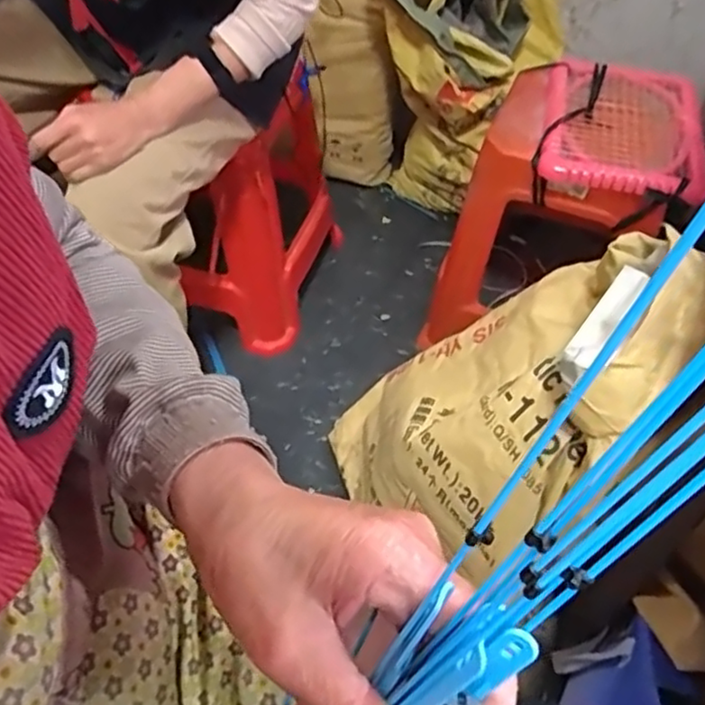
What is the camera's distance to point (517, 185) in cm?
102.8

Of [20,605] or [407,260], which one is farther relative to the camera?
[407,260]

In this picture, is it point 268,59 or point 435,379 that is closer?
point 268,59

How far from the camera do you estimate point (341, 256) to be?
158.2cm

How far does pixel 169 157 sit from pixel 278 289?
48.2cm

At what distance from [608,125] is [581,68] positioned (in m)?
0.186

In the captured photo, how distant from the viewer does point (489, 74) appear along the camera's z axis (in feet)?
4.070

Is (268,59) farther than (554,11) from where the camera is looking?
No

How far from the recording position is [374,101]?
157.9 centimetres

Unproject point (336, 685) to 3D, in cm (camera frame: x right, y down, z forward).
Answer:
(-0.5, 11.1, 22.8)

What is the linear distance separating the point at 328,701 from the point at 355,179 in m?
1.600

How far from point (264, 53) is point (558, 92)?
0.556 meters

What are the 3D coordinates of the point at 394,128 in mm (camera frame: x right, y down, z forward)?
(109, -585, 1679)

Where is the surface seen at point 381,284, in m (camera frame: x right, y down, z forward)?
(0.068, -0.157, 1.499)

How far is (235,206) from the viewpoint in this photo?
1.122 metres

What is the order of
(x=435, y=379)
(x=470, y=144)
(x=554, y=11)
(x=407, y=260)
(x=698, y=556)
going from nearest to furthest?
1. (x=698, y=556)
2. (x=435, y=379)
3. (x=554, y=11)
4. (x=470, y=144)
5. (x=407, y=260)

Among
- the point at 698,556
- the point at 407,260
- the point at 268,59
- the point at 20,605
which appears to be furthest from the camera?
the point at 407,260

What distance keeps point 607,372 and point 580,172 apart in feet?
1.534

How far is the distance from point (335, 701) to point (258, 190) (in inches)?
38.76

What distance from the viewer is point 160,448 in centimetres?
28.4

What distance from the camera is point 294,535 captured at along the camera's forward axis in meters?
0.241

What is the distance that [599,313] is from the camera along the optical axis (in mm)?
686

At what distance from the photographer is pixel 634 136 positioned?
1.013m
